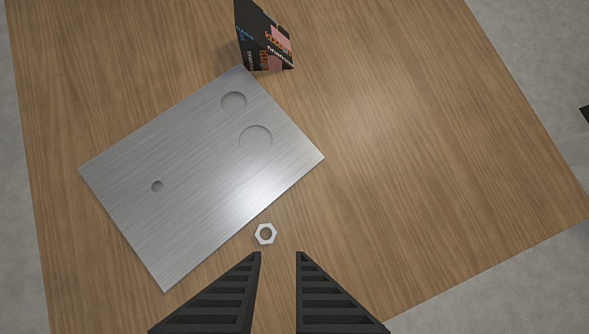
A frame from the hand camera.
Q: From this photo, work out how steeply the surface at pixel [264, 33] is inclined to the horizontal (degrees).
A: 46 deg
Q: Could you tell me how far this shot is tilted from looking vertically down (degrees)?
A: 13 deg
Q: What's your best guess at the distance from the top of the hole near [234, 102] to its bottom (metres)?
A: 0.005 m
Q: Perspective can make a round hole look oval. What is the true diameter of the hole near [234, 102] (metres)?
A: 0.029 m
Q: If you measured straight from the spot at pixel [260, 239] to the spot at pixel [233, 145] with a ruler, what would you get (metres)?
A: 0.100 m
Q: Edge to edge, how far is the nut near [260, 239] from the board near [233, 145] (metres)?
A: 0.008 m
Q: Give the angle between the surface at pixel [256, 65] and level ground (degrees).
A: 90 deg
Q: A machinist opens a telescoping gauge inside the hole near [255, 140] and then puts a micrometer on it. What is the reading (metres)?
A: 0.036 m
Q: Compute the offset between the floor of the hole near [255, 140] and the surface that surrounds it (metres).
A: 0.003 m
